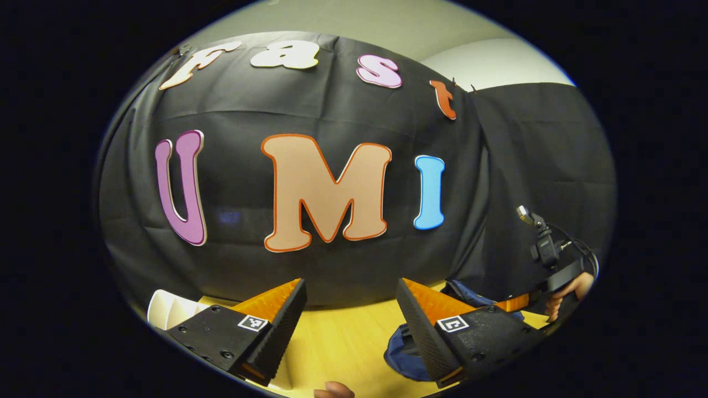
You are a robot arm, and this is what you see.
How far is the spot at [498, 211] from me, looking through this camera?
about 65.2 cm
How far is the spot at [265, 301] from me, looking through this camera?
about 9.2 cm
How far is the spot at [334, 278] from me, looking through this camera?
about 46.9 cm
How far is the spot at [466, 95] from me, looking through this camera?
about 72.2 cm
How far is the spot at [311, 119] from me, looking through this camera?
about 41.2 cm
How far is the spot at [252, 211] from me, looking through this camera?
about 36.6 cm
